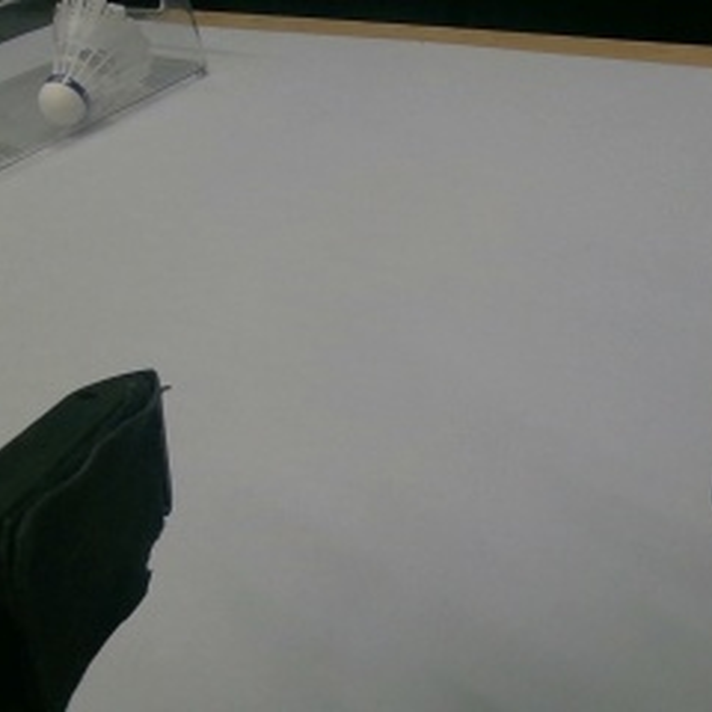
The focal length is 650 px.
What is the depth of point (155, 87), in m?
0.441
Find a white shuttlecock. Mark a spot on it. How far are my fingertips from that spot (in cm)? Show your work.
Where the fingertips would meet: at (438, 393), depth ~ 11.2 cm
White shuttlecock: at (102, 57), depth ~ 40.0 cm
Ahead = object depth - fingertip depth = 40.0 - 11.2 = 28.8 cm
Right of the fingertips ~ -18.7 cm
Down from the fingertips ~ -19.3 cm
Total distance = sqrt(ahead**2 + right**2 + down**2) = sqrt(28.8**2 + (-18.7)**2 + (-19.3)**2) = 39.4 cm
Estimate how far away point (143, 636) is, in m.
0.152
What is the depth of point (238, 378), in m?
0.216
